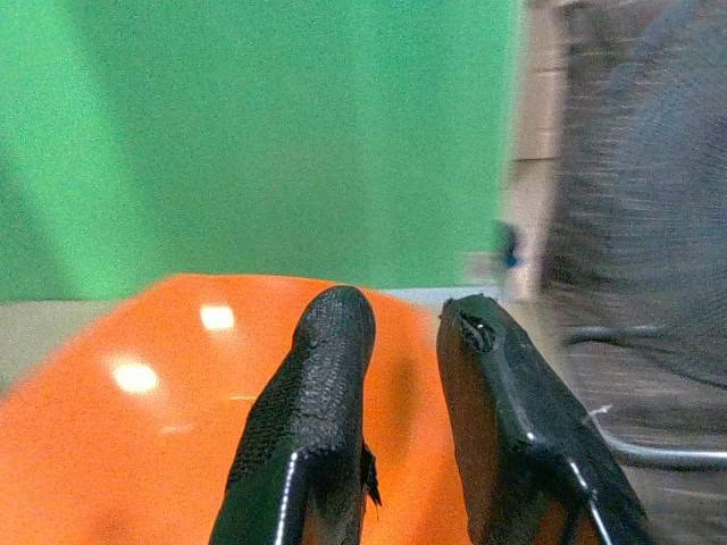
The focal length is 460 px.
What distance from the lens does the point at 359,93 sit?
29.3 centimetres

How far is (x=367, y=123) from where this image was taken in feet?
1.00

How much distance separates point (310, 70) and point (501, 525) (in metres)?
0.28

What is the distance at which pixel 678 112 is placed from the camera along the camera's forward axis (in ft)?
1.56

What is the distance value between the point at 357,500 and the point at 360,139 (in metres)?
0.27

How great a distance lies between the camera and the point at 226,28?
27.6 centimetres

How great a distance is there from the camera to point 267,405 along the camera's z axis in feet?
0.21

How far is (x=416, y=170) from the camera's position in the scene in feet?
1.06

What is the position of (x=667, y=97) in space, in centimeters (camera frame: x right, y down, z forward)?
(31.5, -18.3, 48.3)

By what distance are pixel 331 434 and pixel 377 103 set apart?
0.885 ft

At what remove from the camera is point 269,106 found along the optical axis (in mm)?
302

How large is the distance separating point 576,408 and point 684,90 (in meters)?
0.54

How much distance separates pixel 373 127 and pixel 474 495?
0.27 meters

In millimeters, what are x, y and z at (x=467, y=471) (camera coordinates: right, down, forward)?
(17, 33, 77)

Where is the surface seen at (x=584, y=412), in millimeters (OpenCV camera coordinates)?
(31, 20, 66)

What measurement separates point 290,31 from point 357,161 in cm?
9.1

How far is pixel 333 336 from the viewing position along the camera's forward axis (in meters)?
0.07

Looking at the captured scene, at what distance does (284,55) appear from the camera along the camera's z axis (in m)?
0.28
